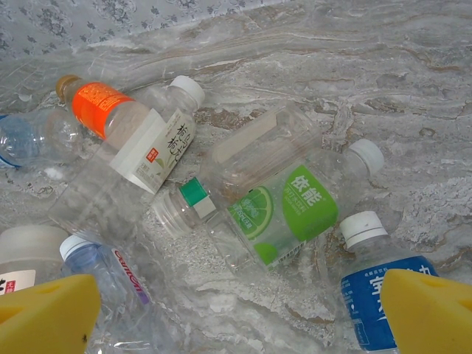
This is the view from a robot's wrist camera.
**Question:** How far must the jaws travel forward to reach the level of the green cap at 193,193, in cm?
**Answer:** 15.4 cm

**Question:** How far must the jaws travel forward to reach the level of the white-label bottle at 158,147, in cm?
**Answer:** 19.9 cm

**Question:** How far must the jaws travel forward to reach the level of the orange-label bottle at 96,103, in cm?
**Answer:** 25.1 cm

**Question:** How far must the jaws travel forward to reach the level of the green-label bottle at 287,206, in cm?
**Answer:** 12.2 cm

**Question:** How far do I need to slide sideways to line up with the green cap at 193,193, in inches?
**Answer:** 1.5 in left

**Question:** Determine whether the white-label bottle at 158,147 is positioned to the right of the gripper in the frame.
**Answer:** nope

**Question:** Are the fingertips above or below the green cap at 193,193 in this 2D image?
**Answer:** below

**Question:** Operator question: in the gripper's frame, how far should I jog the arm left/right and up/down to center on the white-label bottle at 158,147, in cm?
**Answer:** 7.7 cm left, then 2.3 cm down

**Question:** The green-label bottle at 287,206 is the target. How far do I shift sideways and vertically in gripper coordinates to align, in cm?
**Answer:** 3.9 cm right, then 4.3 cm down

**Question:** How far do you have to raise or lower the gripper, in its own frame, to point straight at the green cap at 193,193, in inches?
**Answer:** 1.9 in down

